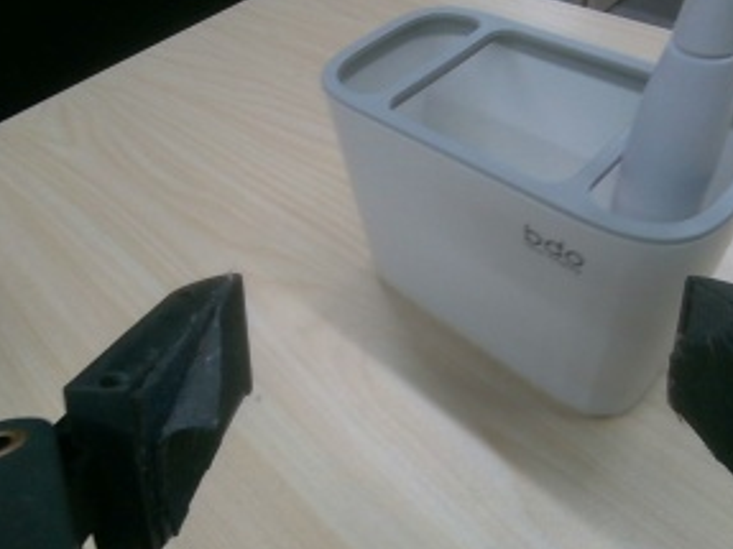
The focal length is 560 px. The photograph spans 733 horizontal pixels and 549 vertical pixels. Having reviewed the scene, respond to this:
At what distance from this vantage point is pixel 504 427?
228 millimetres

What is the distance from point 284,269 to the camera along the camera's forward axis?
0.303 meters

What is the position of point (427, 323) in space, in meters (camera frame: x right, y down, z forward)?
(0.030, 0.023, 0.267)

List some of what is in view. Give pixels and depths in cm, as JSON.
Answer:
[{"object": "caddy", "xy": [545, 215], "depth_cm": 15.3}]

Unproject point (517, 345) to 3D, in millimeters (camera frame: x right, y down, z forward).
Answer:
(60, 29, 218)

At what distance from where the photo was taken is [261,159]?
368 mm

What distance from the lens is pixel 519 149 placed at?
9.84 inches

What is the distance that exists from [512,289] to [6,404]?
245mm

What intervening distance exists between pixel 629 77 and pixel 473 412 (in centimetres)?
14.5

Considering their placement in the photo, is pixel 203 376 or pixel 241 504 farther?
pixel 241 504

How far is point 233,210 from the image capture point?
33.9 centimetres

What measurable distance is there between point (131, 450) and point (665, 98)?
0.433 feet

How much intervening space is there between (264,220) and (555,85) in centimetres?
18.3

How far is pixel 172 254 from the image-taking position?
1.064 ft

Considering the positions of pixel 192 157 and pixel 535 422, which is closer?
pixel 535 422

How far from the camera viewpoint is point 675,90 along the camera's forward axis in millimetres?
125

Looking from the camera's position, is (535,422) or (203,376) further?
(535,422)

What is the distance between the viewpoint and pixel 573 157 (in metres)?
0.229
